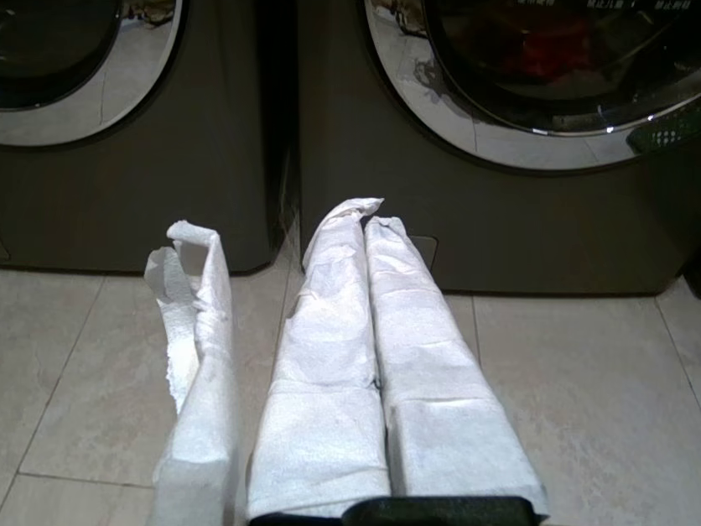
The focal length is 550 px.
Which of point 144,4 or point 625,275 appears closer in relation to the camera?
point 144,4

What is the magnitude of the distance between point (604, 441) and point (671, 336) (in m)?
0.260

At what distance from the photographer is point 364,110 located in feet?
2.388

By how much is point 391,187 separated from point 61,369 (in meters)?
0.616

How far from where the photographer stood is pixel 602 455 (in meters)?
0.830

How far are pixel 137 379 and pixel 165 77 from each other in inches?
18.83

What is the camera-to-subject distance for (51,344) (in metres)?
0.912

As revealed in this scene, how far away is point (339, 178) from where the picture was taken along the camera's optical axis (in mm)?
815

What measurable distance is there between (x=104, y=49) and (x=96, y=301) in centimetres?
48.6

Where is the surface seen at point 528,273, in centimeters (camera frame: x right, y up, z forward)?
(29.7, -1.6, 96.3)

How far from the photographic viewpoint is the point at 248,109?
2.500 feet

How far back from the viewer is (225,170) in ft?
2.722

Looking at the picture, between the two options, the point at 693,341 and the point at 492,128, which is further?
the point at 693,341

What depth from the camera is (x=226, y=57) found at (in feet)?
2.285

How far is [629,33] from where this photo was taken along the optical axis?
0.666 m

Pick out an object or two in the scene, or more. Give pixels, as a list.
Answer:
- loose white wrapping strip [187,312]

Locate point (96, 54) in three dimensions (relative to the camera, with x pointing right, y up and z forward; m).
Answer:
(-0.327, 0.268, 0.677)
